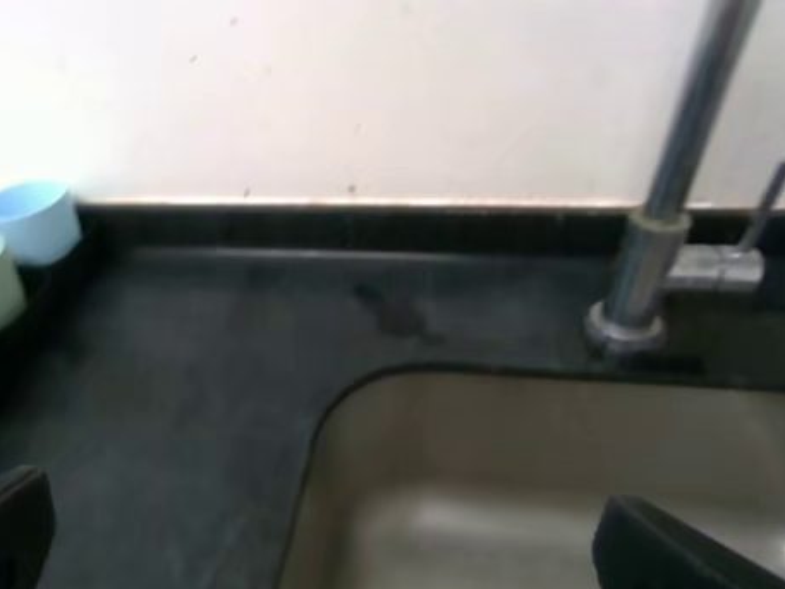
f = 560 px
The approach depth from the fingertips to the faucet at (679,172) is about 27.7 cm.
Compared with the fingertips, the faucet at (679,172) sits off to the side by 21.2 cm to the right.
